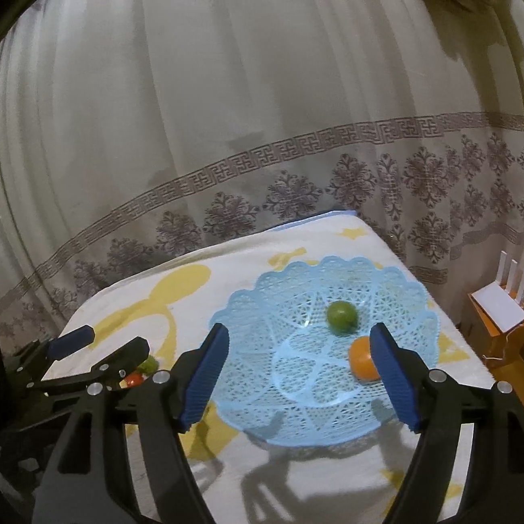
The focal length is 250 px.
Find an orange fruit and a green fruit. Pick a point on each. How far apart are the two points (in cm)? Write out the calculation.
Orange fruit: at (361, 364), depth ≈ 19.3 cm
Green fruit: at (341, 313), depth ≈ 24.4 cm
Offset in the image plane ≈ 3.7 cm
Depth offset = 24.4 - 19.3 = 5.1 cm
Straight-line distance = √(offset in the image plane² + depth offset²) = √(3.7² + 5.1²) = 6.3 cm
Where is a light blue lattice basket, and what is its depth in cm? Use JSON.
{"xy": [287, 388], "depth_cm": 21.6}
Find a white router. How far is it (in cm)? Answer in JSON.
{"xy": [504, 310], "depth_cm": 64.5}
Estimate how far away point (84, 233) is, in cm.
51.7
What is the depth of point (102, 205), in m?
0.496
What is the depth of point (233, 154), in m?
0.506
